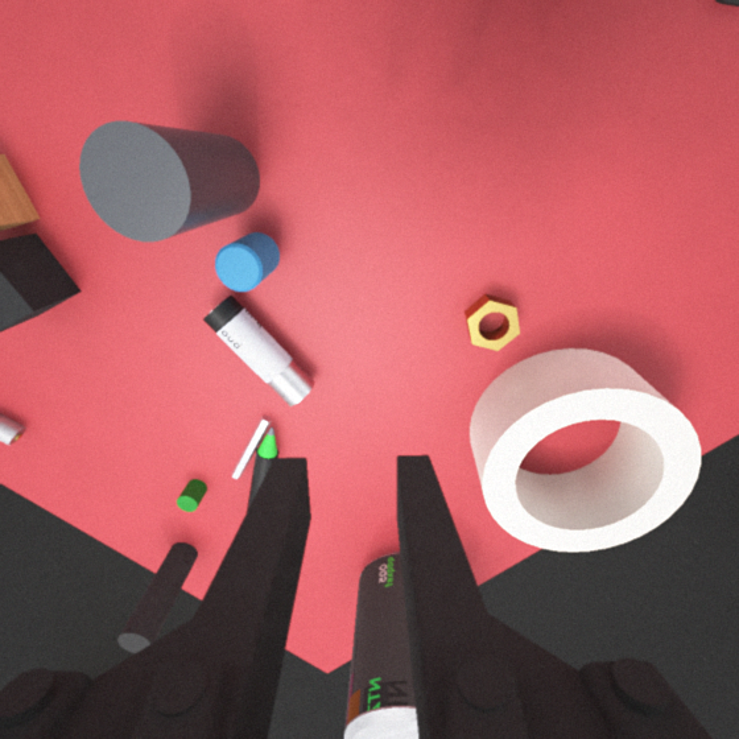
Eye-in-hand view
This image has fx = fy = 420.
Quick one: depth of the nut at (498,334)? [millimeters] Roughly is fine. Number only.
235

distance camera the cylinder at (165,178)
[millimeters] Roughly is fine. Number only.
141

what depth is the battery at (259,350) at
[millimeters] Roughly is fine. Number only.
235

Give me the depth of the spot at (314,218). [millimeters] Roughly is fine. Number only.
221

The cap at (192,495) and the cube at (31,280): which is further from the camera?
cap

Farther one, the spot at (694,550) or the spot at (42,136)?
spot at (694,550)

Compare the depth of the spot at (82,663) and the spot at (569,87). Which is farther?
spot at (82,663)

